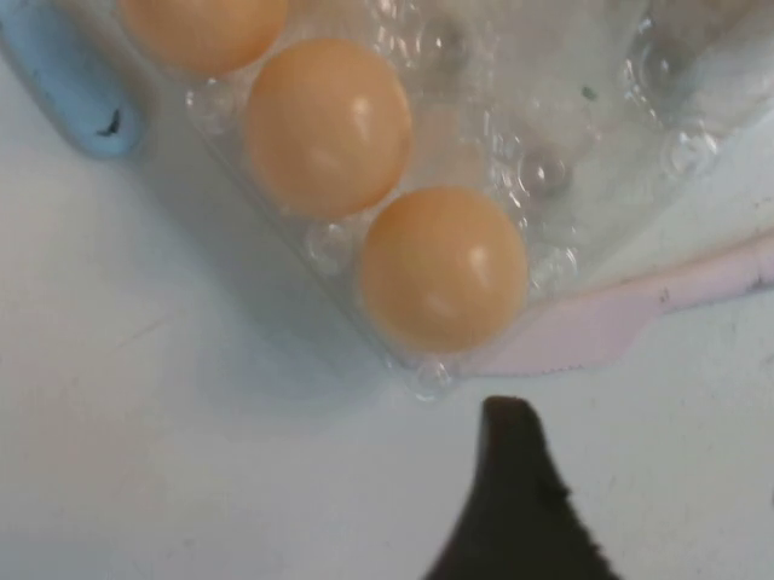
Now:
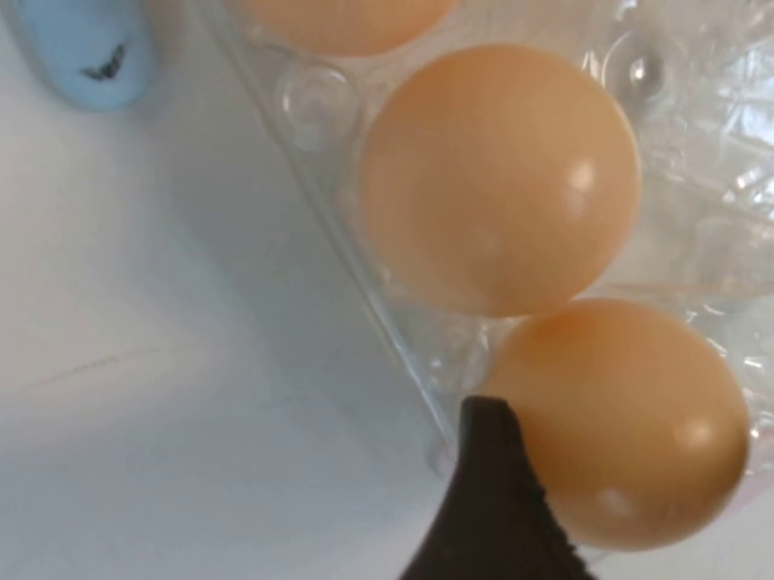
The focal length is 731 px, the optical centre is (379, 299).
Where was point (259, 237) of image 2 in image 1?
[230, 216]
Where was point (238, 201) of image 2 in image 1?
[212, 195]
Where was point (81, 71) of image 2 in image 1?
[96, 133]
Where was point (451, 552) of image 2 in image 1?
on the gripper
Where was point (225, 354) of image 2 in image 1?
[225, 298]
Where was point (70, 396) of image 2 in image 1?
[132, 345]
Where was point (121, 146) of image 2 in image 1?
[131, 177]
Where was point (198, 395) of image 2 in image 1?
[214, 328]
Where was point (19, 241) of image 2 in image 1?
[81, 250]
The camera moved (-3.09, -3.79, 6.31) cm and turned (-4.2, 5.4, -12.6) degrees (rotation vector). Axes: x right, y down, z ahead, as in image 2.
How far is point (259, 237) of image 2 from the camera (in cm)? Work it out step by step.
Match in image 1: (230, 216)
Lens distortion: small
With the camera's turn undone = (230, 216) rotated by (4.2, -5.4, 12.6) degrees = (183, 119)
Shift in y = 119 − 237 = -118 px
Pixels from centre = 119 − 299 = -180 px
Depth = (focal length × move down − pixels from centre × move ahead) / shift = (731 × (-3.79) − (-180) × 6.31) / (-118) = (-2770.49 − (-1135.8)) / (-118) = -1634.69 / (-118) = 13.9 cm
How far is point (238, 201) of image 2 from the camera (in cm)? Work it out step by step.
Match in image 1: (212, 195)
Lens distortion: small
With the camera's turn undone = (212, 195) rotated by (4.2, -5.4, 12.6) degrees = (169, 93)
Shift in y = 93 − 201 = -108 px
Pixels from centre = 93 − 299 = -206 px
Depth = (focal length × move down − pixels from centre × move ahead) / shift = (731 × (-3.79) − (-206) × 6.31) / (-108) = (-2770.49 − (-1299.86)) / (-108) = -1470.63 / (-108) = 13.6 cm
